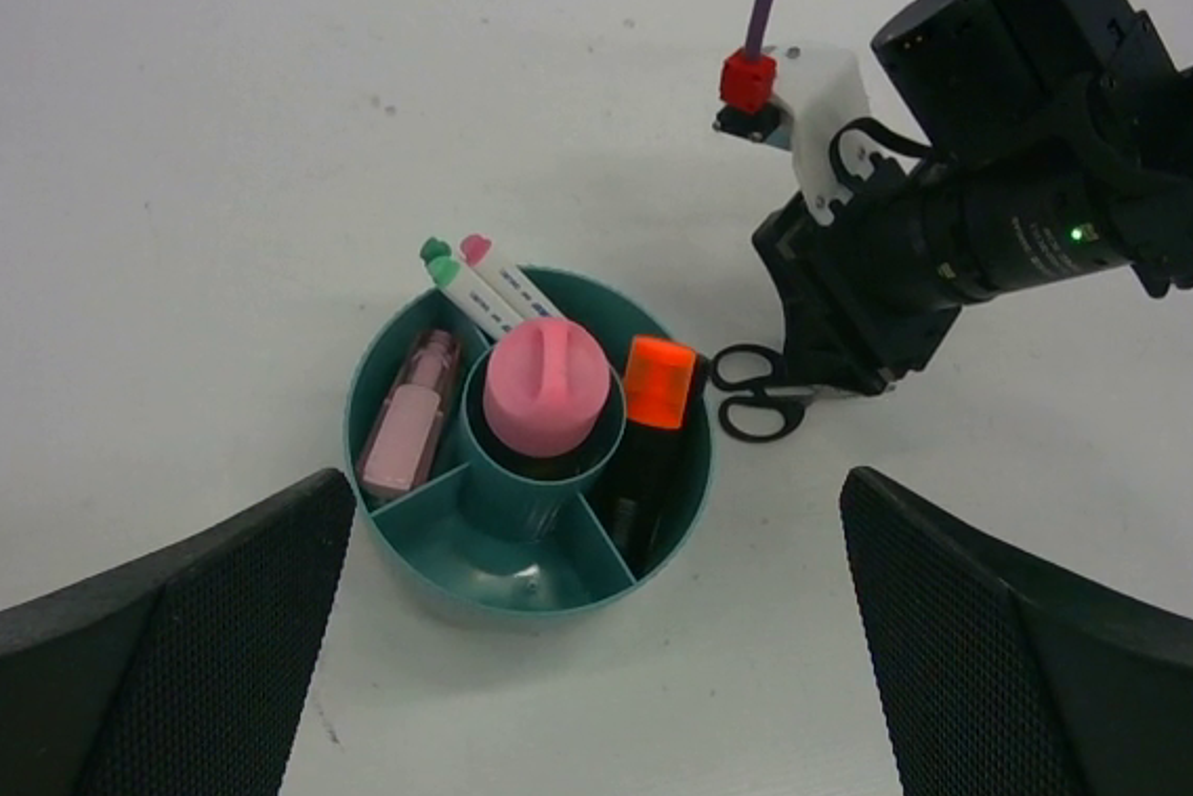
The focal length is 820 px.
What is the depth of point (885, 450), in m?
0.471
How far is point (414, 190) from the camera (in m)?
0.467
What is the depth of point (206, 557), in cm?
10.0
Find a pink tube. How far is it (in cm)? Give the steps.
Position in the image: (540, 381)
Endpoints: (513, 451), (576, 323)
Apparent size = √((576 − 513)² + (451 − 323)²) = 143 px
Actual size ≈ 4.9 cm
Distance from the camera = focal length × actual size ÷ apparent size = 820 × 4.9 ÷ 143 = 28.1 cm
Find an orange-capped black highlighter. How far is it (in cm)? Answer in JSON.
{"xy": [654, 431], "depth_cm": 33.2}
